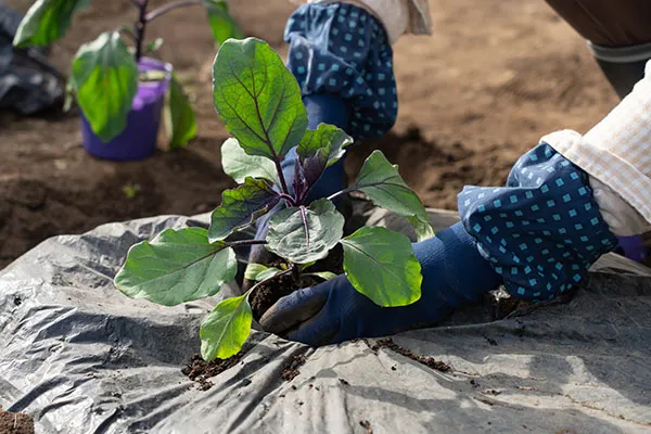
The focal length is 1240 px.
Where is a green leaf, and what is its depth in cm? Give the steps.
Pixel: (258, 98)
Edge pixels: (230, 39), (284, 154)
Size in the image = sqrt((284 - 230)^2 + (154 - 39)^2) = 127 px
Physical size: about 9.3 cm
Depth = focal length * physical size / size in the image = 1240 * 9.3 / 127 = 90.8 cm
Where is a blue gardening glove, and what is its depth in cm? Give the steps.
Pixel: (373, 320)
Edge pixels: (265, 329), (488, 264)
Size in the image = sqrt((488 - 265)^2 + (329 - 264)^2) = 232 px
Physical size: about 18.0 cm
Depth = focal length * physical size / size in the image = 1240 * 18.0 / 232 = 96.2 cm
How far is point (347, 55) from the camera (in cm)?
107.1
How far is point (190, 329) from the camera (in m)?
0.94
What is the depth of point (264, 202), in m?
0.93
